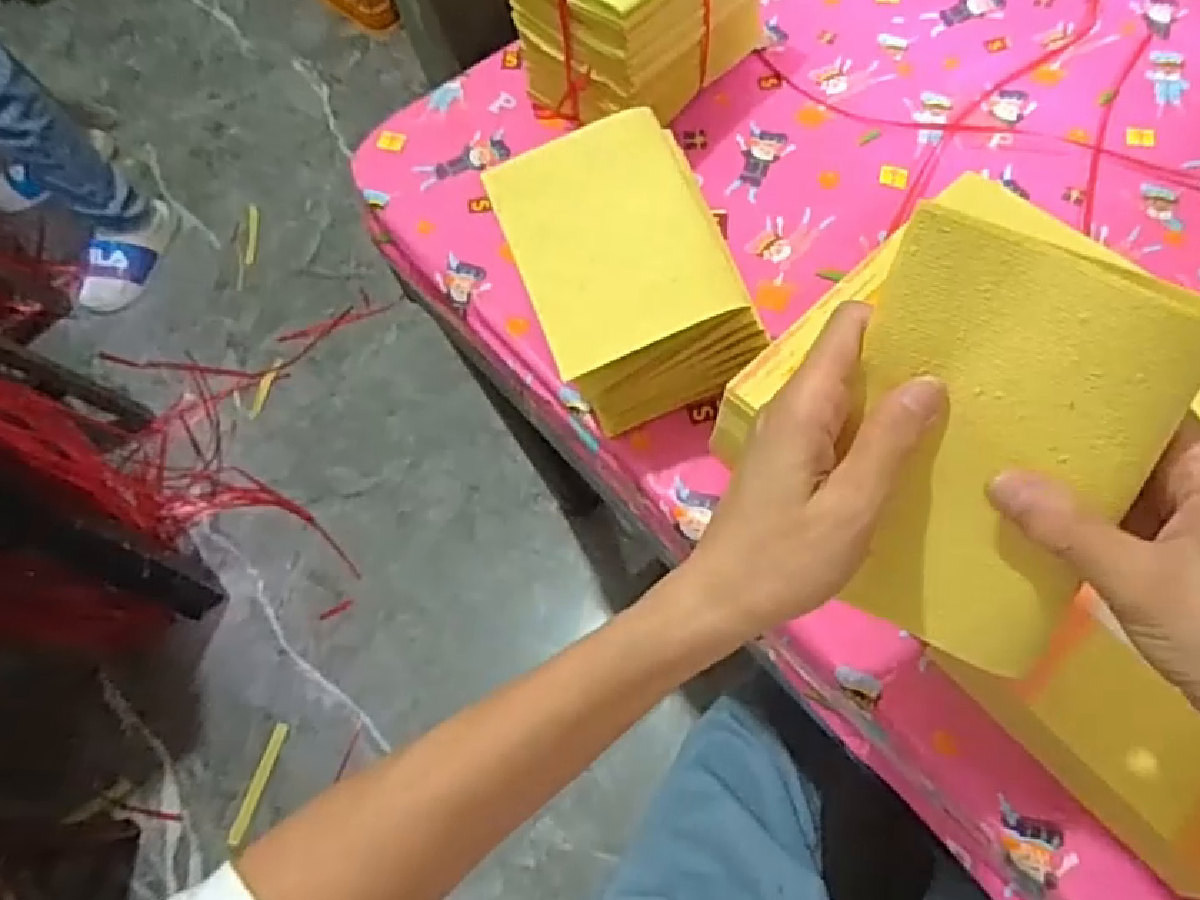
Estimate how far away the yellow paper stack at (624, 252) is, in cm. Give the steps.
Endpoints: (568, 133), (685, 407)
Real span ≈ 18.9 cm
Span in pixels = √((685 − 568)² + (407 − 133)²) = 298 px
Focal length ≈ 840 px
Depth = focal length × real span ÷ span in pixels = 840 × 18.9 ÷ 298 = 53.3 cm
